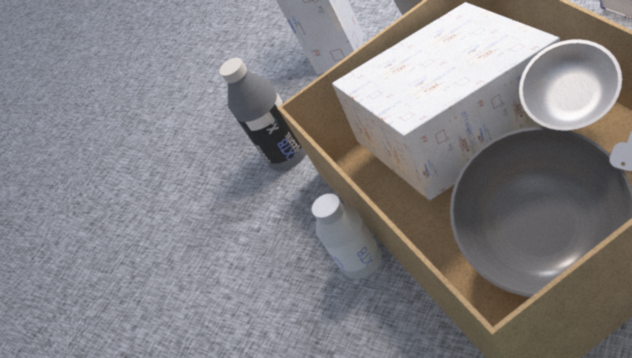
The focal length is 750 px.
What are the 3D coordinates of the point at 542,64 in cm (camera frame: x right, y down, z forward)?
(22.4, -11.3, 73.8)

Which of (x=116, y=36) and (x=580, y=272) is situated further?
(x=116, y=36)

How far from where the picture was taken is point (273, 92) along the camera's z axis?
2.991ft

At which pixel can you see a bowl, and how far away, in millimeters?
(536, 206), 740 millimeters

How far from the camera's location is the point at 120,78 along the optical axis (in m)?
1.312

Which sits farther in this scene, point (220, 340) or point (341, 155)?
point (341, 155)

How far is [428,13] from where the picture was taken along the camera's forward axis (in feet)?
2.916

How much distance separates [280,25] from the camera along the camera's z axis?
3.957ft

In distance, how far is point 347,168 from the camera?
0.923 m

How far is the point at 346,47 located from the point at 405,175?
0.307m

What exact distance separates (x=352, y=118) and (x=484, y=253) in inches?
9.01

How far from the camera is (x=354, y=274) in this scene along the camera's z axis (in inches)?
31.69

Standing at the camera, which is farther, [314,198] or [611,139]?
[314,198]

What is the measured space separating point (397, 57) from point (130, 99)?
22.72 inches

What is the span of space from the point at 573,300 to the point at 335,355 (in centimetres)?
26.0

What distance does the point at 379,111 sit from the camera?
765 mm

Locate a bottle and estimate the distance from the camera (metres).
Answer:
[261,115], 0.907 metres

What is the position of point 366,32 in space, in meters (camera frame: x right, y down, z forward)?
(0.074, -0.215, 1.097)

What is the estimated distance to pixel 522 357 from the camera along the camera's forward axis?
23.87 inches
